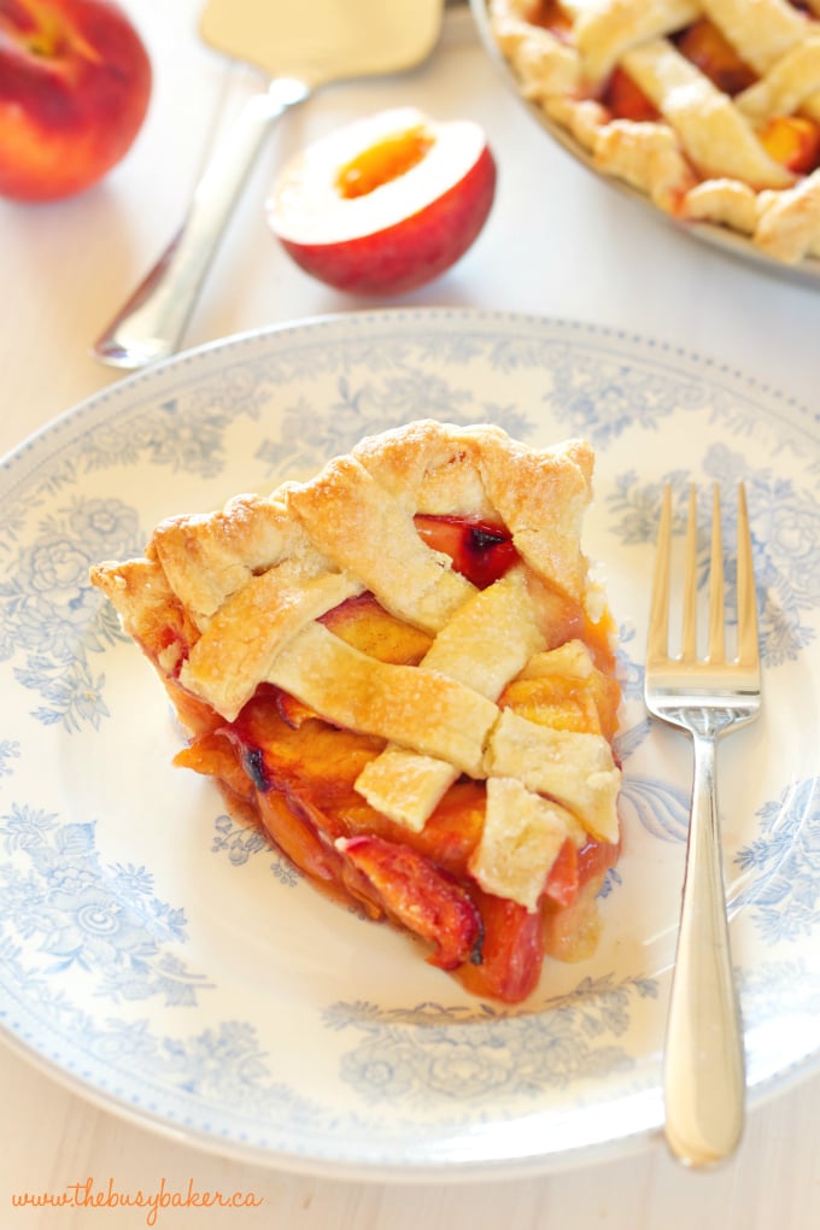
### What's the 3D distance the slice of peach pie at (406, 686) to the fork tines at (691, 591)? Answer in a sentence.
The 3D distance between the slice of peach pie at (406, 686) and the fork tines at (691, 591) comes to 9.7 cm.

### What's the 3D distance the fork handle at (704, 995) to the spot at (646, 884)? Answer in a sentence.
The 3D distance between the fork handle at (704, 995) and the spot at (646, 884) comes to 5.5 cm.

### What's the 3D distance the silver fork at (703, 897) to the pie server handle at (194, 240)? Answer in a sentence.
The 3D distance between the silver fork at (703, 897) and the pie server handle at (194, 240) comes to 32.5 cm.

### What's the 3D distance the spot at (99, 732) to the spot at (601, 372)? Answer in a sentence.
The 3D distance between the spot at (99, 732) and the spot at (601, 372) comes to 18.4 cm.

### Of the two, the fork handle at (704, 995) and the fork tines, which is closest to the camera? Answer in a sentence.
Of the fork handle at (704, 995) and the fork tines, the camera is closer to the fork handle.

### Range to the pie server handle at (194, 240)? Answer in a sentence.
The distance between the lens and the pie server handle at (194, 240) is 64.8 cm.

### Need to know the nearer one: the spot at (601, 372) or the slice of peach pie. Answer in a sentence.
Of the spot at (601, 372) and the slice of peach pie, the lower depth value goes to the slice of peach pie.

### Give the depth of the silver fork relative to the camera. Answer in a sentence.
The photo places the silver fork at a depth of 42.3 cm.

